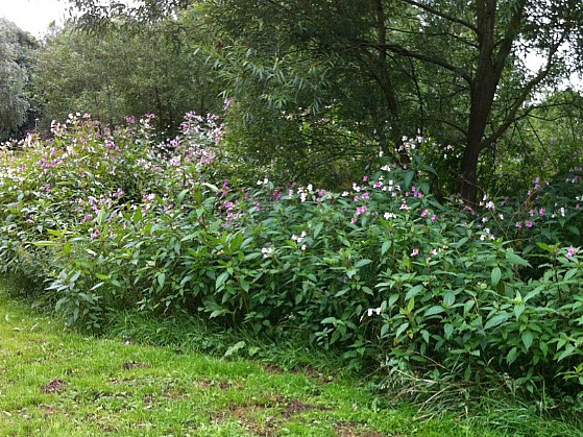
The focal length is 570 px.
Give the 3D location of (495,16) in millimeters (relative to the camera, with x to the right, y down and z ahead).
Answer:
(1716, -1699, 4791)

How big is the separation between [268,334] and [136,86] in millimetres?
9563

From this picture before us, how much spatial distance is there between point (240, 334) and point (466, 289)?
143cm

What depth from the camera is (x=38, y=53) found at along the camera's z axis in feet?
61.2

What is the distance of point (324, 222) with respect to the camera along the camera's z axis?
3.44 meters

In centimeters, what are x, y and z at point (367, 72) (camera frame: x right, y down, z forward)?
(62, -119, 465)

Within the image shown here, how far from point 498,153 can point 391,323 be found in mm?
3174

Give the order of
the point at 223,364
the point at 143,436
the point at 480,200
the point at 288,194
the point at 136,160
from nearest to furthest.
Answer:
the point at 143,436 → the point at 223,364 → the point at 288,194 → the point at 480,200 → the point at 136,160

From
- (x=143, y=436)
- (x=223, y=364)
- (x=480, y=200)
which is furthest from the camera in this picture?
(x=480, y=200)

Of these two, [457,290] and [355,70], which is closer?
[457,290]

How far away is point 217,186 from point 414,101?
194 cm

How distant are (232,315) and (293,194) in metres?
1.05

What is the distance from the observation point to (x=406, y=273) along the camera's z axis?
9.57 feet

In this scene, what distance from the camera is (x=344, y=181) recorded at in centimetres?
498

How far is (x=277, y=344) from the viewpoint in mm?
3378

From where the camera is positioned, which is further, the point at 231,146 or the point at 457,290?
the point at 231,146

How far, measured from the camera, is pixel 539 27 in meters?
4.71

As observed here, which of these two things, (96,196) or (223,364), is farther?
(96,196)

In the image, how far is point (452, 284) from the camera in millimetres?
2878

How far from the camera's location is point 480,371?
261 cm

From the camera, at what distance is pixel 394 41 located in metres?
5.07

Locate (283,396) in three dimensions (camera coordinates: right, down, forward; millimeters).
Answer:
(-41, 882, 2810)

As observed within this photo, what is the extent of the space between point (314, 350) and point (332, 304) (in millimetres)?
300
